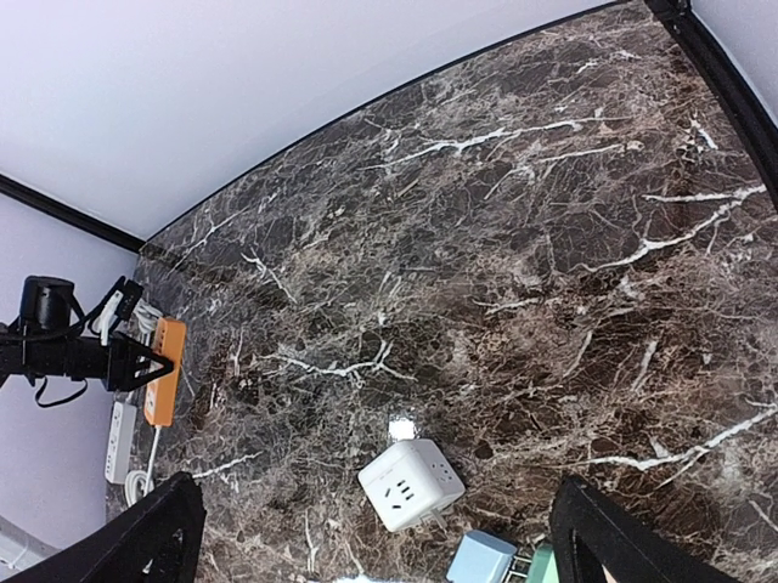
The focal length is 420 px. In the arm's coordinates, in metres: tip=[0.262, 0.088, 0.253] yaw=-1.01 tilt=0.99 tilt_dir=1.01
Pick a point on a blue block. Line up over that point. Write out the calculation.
Blue block: pixel (484, 558)
Going straight down, the gripper lands at: (557, 464)
Offset right in the picture ~ -0.054 m
Offset up in the picture ~ -0.069 m
Picture right, in the arm's axes = (cos(yaw), sin(yaw)) = (cos(-1.01), sin(-1.01)) = (0.532, -0.847)
Picture up, in the arm's axes = (-sin(yaw), cos(yaw)) = (0.847, 0.532)
Move = offset right * picture right + offset up * picture up = -0.054 * (0.532, -0.847) + (-0.069) * (0.847, 0.532) = (-0.087, 0.009) m
New position = tip + move = (0.262, 0.088) + (-0.087, 0.009) = (0.175, 0.097) m
Distance to move = sqrt((-0.087)**2 + 0.009**2) = 0.087 m
Lined up before the move (within 0.02 m)? 0.087 >= 0.02, so no
